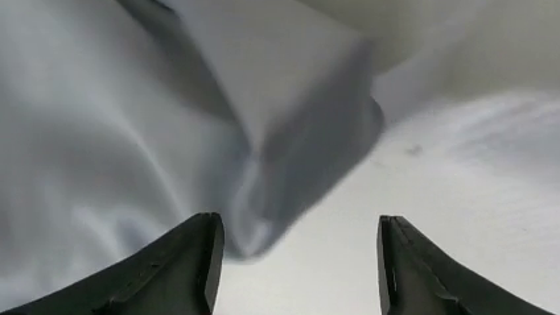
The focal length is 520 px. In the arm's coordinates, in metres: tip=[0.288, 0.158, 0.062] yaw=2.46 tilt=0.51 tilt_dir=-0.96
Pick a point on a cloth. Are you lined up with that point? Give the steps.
Cloth: at (61, 128)
Where the gripper would land: (330, 184)
Error right in the image ≈ -0.125 m
Error up in the image ≈ -0.022 m (measured parallel to the ground, though from here the point appears above the landing spot)
Image right, in the arm's axes = (cos(yaw), sin(yaw)) = (cos(2.46), sin(2.46)) = (-0.777, 0.630)
Image up, in the arm's axes = (-sin(yaw), cos(yaw)) = (-0.630, -0.777)
Move = error right * image right + error up * image up = -0.125 * (-0.777, 0.630) + (-0.022) * (-0.630, -0.777) = (0.111, -0.062) m
Goal = tip + move = (0.288, 0.158) + (0.111, -0.062) = (0.399, 0.096) m
Length of the move = sqrt(0.111^2 + (-0.062)^2) = 0.127 m
Lined up (within 0.02 m)? 0.127 >= 0.02, so no
